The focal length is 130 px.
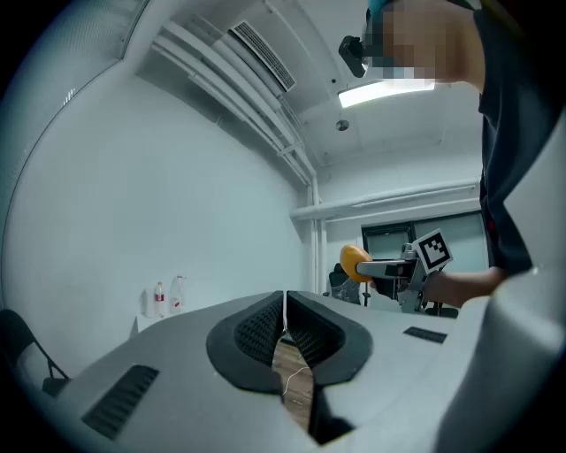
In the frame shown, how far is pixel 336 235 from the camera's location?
7.847ft

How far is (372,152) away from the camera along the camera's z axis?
7.291 feet

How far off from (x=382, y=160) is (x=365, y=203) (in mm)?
1165

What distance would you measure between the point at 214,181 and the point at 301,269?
6.940ft

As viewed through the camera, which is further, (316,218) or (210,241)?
(316,218)

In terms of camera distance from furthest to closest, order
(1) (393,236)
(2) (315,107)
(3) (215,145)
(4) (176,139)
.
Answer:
(1) (393,236)
(2) (315,107)
(3) (215,145)
(4) (176,139)

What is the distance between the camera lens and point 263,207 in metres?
1.835

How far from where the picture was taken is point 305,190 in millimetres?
2804

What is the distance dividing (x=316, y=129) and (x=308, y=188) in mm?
1121

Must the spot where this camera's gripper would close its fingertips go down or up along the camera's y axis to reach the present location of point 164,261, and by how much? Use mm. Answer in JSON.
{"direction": "down", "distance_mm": 210}

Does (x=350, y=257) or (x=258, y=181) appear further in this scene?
(x=258, y=181)

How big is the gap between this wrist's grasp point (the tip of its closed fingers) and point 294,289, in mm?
2372

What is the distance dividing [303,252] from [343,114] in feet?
8.581

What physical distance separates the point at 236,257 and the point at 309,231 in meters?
1.718

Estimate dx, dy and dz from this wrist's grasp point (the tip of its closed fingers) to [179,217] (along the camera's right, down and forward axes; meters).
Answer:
(-0.860, -0.122, 0.806)

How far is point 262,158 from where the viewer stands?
1.959 meters

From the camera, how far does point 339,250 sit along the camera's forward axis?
90.81 inches

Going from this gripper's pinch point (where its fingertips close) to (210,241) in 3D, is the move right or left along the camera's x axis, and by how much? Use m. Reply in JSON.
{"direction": "left", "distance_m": 0.692}

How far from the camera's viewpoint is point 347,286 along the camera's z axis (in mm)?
1960

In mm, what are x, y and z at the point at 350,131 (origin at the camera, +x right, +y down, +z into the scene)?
(1206, -1723, 1989)

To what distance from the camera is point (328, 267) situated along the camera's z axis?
91.01 inches

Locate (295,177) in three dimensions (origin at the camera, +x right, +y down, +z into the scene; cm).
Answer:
(25.2, -107.3, 285.0)

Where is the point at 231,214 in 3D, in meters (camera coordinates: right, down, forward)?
(-0.573, -0.121, 1.380)

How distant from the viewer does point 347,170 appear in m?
2.416

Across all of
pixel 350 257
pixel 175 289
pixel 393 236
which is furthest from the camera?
pixel 393 236

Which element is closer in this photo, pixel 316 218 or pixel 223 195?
pixel 223 195

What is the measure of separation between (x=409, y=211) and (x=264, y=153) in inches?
107.08
